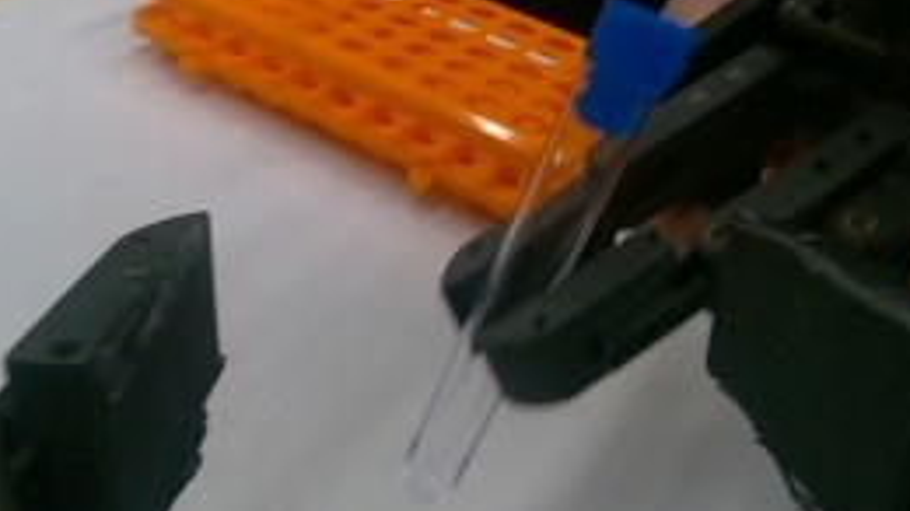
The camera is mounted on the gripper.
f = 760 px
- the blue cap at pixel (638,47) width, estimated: 1.4 cm
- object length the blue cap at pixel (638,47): 2.0 cm
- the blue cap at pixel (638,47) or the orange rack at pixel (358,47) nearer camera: the blue cap
